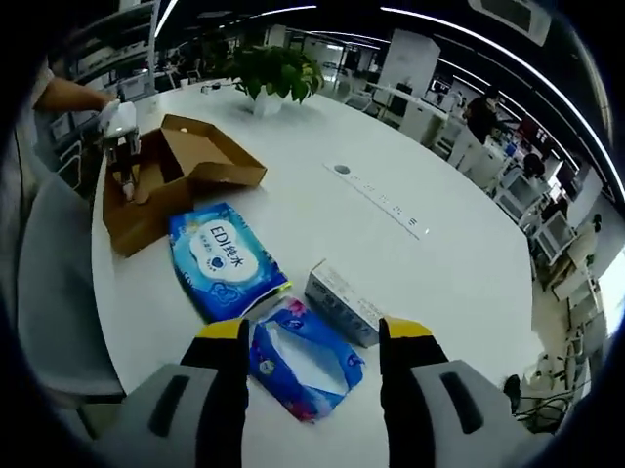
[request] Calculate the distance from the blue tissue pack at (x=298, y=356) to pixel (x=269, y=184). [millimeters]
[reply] approximately 332 mm
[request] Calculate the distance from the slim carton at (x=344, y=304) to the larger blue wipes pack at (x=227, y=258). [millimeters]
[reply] approximately 150 mm
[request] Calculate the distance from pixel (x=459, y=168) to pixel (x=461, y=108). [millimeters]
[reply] approximately 3165 mm
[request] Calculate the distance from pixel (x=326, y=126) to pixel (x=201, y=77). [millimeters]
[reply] approximately 5379 mm
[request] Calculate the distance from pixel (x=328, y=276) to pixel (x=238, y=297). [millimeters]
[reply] approximately 104 mm
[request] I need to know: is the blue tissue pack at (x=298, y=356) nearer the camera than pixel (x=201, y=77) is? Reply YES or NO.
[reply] YES
